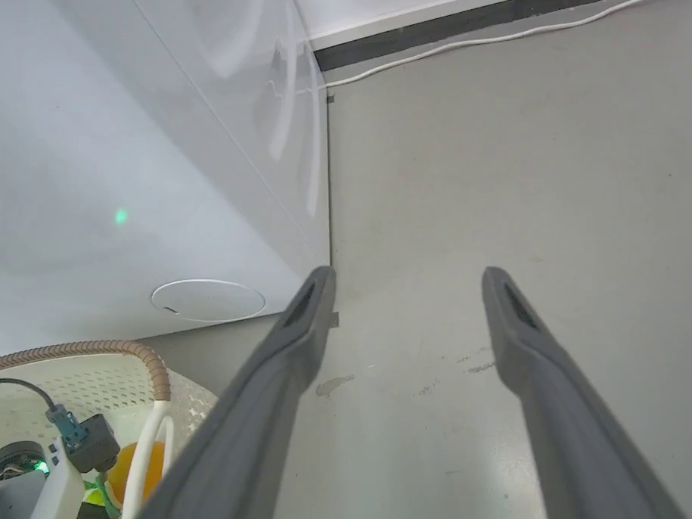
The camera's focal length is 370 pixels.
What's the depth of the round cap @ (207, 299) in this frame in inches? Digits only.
16.9
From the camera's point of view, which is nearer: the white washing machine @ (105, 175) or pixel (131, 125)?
pixel (131, 125)
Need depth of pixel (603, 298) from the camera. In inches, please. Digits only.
15.2
